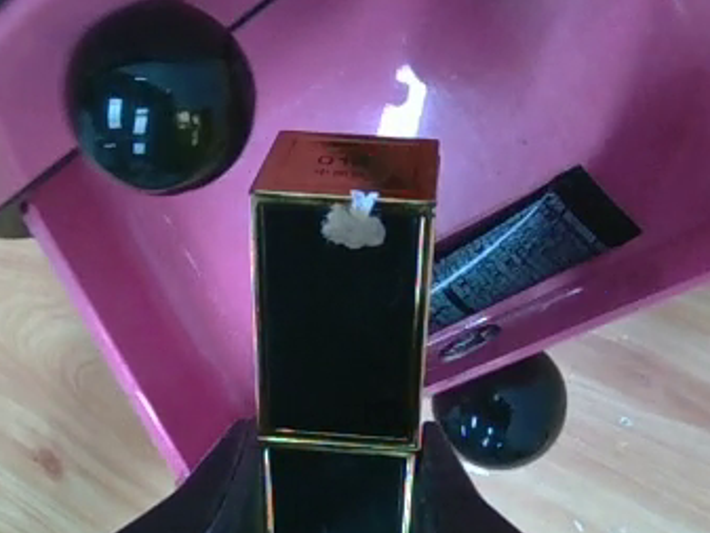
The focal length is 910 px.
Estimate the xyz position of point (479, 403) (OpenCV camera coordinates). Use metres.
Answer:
(0.028, 0.030, 0.198)

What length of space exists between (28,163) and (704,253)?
0.138 meters

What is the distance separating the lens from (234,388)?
257 mm

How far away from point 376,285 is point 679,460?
196mm

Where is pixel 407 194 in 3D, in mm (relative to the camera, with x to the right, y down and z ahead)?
(6, -8, 108)

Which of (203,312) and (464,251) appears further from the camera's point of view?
(203,312)

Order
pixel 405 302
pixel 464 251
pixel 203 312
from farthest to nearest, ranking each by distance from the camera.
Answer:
pixel 203 312
pixel 464 251
pixel 405 302

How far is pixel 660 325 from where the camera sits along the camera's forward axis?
26.8 centimetres

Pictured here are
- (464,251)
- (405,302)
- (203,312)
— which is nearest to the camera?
(405,302)

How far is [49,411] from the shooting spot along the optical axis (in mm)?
391

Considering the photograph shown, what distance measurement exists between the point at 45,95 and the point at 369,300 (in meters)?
0.079

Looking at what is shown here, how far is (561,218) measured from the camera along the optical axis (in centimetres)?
19.2

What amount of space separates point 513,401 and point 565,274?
0.099 feet

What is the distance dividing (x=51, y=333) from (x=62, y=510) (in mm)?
82

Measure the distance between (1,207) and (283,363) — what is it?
122mm

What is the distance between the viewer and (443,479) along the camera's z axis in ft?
0.363

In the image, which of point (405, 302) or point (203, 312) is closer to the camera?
point (405, 302)

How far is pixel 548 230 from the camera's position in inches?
7.62

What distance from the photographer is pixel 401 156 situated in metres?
0.116

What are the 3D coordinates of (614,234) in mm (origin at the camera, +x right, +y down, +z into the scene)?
(56, -7, 195)

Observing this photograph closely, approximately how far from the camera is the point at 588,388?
0.924 ft

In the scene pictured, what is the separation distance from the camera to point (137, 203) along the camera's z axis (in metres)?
0.249
